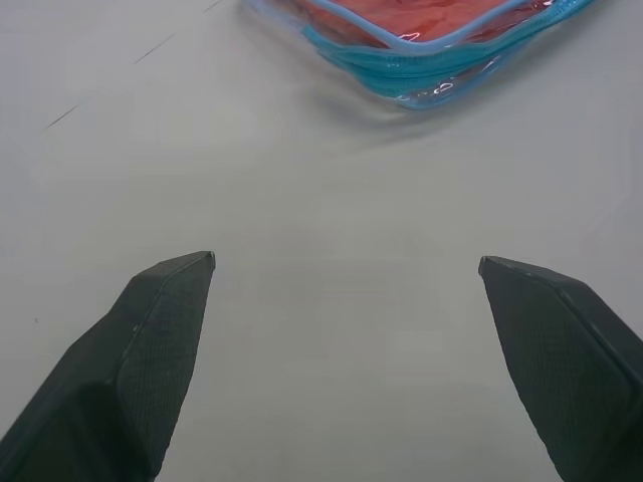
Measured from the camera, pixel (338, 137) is 0.193 meters away.
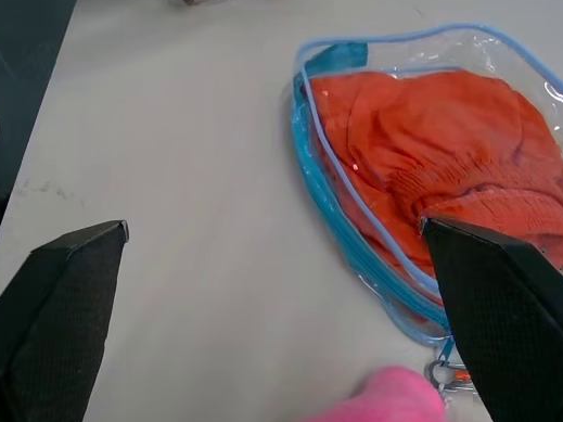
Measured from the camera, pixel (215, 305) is 0.219 meters away.
